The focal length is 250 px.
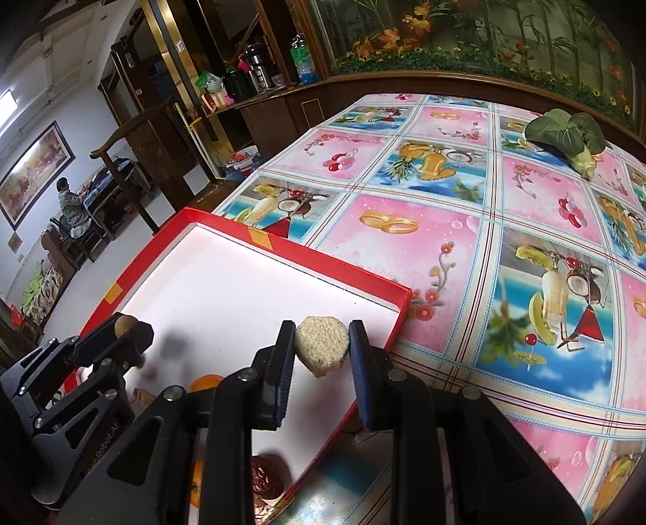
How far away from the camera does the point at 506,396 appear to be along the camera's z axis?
0.096 metres

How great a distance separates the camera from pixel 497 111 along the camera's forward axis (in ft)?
0.964

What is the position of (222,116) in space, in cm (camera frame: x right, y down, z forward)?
(-78.7, -119.9, 162.3)

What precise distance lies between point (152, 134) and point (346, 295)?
1155 millimetres

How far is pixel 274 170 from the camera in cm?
31.5

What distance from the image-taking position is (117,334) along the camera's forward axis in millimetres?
123

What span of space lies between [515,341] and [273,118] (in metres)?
1.544

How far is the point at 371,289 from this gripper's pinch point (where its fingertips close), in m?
0.042

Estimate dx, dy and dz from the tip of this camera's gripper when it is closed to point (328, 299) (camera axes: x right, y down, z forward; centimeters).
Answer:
(0.4, -1.4, 3.9)

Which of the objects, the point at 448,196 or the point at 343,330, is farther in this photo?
the point at 448,196

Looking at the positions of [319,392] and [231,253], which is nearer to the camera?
[319,392]

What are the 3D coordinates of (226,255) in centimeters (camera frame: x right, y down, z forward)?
(-8.8, -1.0, 22.2)

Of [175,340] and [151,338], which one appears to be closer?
[151,338]

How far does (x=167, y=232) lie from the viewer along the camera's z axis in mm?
245

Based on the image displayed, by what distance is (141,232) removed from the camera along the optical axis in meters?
2.319

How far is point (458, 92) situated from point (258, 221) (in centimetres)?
111.3

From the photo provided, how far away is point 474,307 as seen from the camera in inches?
5.46

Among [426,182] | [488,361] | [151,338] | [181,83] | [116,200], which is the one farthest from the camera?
[116,200]

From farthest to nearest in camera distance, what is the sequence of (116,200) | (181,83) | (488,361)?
(116,200)
(181,83)
(488,361)

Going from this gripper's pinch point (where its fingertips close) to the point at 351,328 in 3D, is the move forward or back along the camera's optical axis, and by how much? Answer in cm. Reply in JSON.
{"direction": "back", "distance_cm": 2.0}

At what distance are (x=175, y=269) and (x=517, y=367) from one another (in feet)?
0.996

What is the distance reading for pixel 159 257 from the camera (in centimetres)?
24.3

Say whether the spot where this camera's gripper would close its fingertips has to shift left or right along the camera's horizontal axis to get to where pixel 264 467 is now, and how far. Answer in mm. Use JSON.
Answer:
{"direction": "left", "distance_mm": 30}

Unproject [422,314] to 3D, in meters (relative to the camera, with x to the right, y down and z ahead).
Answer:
(0.066, 0.031, 0.148)

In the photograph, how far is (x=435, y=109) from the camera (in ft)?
1.150

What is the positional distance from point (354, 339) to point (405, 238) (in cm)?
12.0

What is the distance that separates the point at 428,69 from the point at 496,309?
3.987 ft
